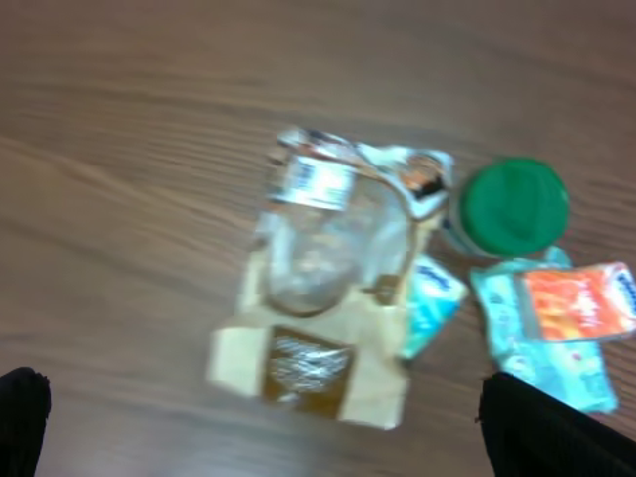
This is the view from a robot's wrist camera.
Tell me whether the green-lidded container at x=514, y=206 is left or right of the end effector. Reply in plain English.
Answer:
With the gripper as reference, the green-lidded container at x=514, y=206 sits to the right.
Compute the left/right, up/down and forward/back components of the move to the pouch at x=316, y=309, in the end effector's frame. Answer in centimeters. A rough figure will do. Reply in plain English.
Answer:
The hand-frame displacement from the fingertips to the pouch at x=316, y=309 is 3cm right, 13cm down and 22cm forward.
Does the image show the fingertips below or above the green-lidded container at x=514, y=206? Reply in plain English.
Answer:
In the image, the fingertips are below the green-lidded container at x=514, y=206.
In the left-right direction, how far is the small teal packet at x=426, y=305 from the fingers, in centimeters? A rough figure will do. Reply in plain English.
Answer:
Seen from the wrist camera, the small teal packet at x=426, y=305 is offset from the fingertips by 12cm right.
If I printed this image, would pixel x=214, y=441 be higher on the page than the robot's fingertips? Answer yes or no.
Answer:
No.
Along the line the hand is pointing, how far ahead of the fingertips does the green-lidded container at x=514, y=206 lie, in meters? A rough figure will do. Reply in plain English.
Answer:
The approach-axis offset between the TCP and the green-lidded container at x=514, y=206 is 0.19m.
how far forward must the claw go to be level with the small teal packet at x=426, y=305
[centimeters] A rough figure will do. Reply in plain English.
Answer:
Looking down the gripper's axis, the fingertips are behind the small teal packet at x=426, y=305 by 21cm.
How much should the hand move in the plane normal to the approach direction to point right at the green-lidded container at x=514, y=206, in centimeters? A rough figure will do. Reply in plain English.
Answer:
To line the gripper up with the green-lidded container at x=514, y=206 in its own frame, it should move 16cm right and 3cm down.
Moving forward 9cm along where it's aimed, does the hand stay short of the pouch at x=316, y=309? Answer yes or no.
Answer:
Yes
